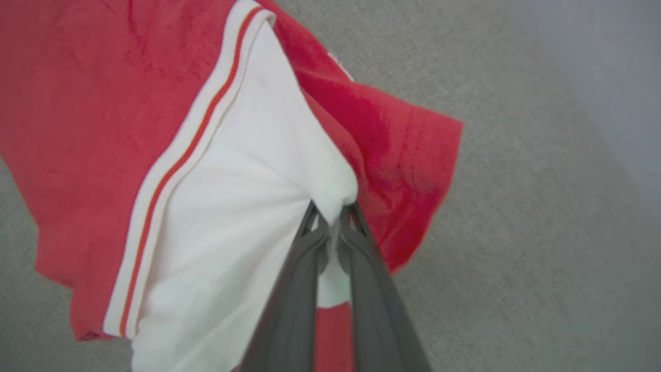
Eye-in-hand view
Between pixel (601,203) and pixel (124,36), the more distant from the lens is pixel (601,203).
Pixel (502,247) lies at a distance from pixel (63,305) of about 27 cm.
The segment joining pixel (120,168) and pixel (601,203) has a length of 32 cm.
